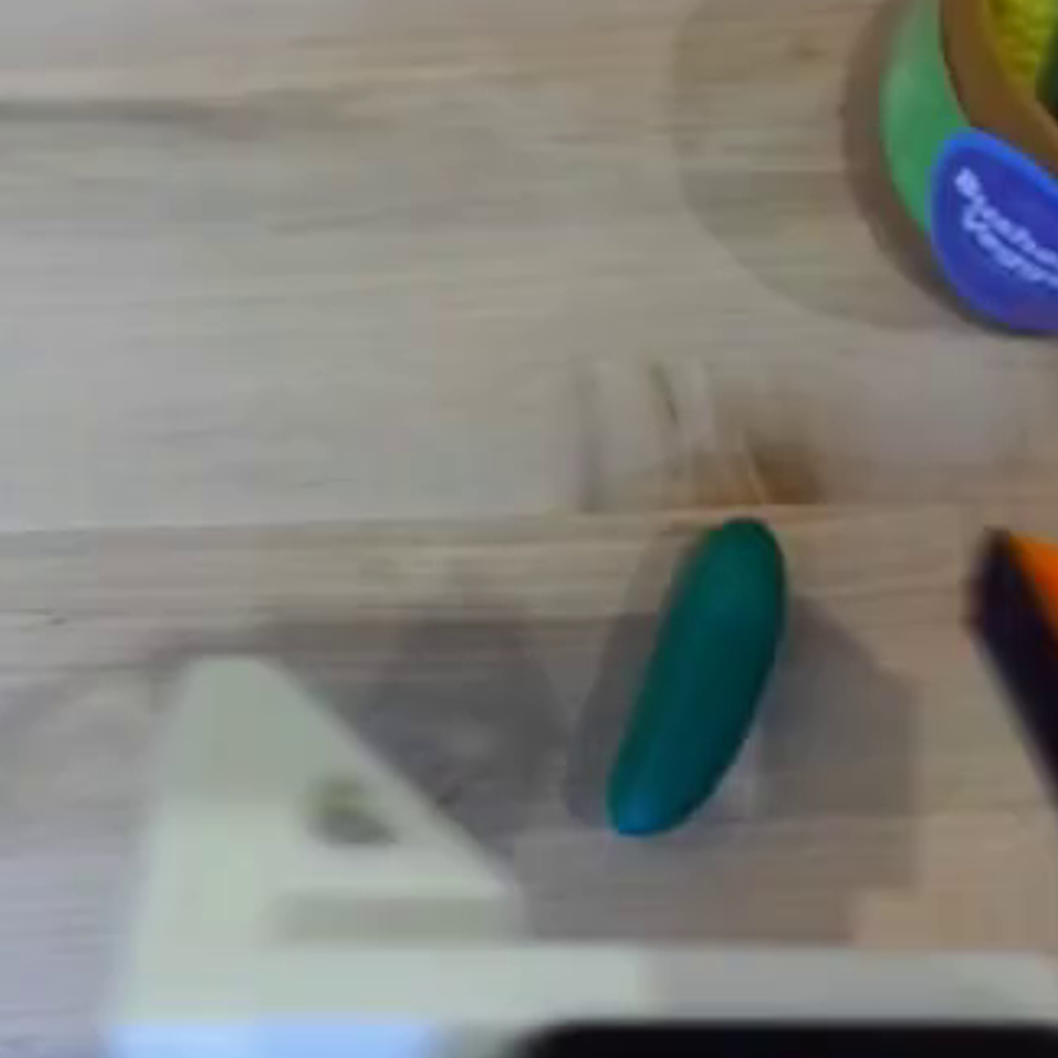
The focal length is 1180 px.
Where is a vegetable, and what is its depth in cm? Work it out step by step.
Location: (698, 678)
Edges: (653, 833), (758, 525)
Span in the image = √((758 − 653)² + (833 − 525)²) = 325 px
Real span ≈ 8.7 cm
Depth = focal length × real span / span in the image = 1180 × 8.7 / 325 = 31.6 cm
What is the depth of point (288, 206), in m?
0.36
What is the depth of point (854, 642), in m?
0.35
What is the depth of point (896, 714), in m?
0.34
